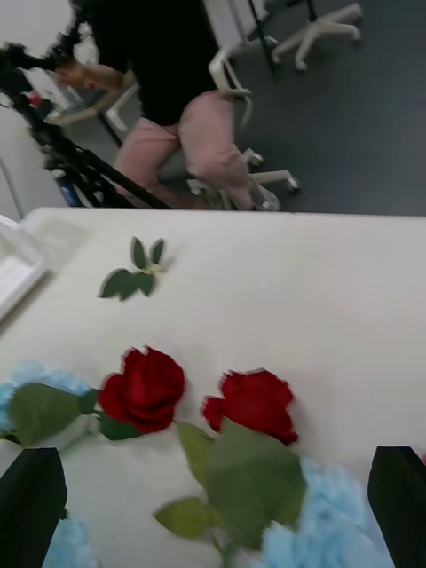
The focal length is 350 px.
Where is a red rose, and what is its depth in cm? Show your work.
Position in the image: (148, 391)
Edges: (127, 423), (161, 352)
Size in pixels = sqrt((161 - 127)**2 + (423 - 352)**2) = 79 px
Real size ~ 8.2 cm
Distance from the camera = focal length * real size / size in pixels = 350 * 8.2 / 79 = 36.3 cm
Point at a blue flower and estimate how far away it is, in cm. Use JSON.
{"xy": [335, 519], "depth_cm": 22.8}
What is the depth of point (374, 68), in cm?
212.1
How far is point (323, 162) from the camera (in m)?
1.799
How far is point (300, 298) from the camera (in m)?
0.412
